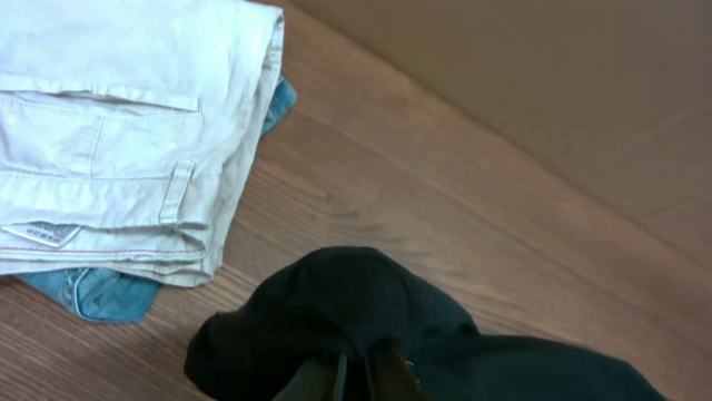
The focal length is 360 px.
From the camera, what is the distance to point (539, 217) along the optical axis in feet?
1.664

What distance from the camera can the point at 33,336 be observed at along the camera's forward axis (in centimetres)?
25.5

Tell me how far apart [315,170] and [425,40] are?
0.252 meters

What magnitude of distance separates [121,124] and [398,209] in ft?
0.927

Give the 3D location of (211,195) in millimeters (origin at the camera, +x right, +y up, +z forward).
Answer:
(-104, 4, 257)

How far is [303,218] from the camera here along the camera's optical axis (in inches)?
14.75

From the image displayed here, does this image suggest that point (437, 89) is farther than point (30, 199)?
Yes

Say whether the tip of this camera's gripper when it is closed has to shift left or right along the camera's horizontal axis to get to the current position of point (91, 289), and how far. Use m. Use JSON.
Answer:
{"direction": "left", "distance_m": 0.179}

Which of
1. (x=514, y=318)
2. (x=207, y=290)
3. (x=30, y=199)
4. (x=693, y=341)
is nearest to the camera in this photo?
(x=30, y=199)

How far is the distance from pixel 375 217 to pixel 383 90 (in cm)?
20.4

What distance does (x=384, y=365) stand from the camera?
65 mm

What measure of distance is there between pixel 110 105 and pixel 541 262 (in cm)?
49.7

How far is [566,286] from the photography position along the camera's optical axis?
0.466 meters

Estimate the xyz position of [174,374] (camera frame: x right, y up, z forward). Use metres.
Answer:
(-0.141, -0.133, 0.275)

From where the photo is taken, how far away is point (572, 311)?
451 mm

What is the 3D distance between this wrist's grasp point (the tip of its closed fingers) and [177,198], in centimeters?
20.0

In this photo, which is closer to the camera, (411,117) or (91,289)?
(91,289)

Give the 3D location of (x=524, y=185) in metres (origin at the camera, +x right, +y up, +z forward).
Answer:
(0.245, 0.024, 0.528)

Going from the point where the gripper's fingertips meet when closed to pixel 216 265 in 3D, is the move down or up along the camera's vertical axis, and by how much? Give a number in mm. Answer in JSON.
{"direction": "down", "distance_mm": 23}

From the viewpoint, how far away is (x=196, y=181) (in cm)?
25.9

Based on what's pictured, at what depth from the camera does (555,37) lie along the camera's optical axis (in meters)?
0.430

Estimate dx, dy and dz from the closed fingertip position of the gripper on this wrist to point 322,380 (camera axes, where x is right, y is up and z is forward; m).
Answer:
(-0.005, 0.004, -0.035)

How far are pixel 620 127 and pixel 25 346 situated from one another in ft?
2.172

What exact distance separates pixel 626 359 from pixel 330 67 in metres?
0.535

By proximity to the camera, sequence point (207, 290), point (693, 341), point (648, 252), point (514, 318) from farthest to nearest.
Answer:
point (648, 252) > point (693, 341) > point (514, 318) > point (207, 290)

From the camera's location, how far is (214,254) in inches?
11.40
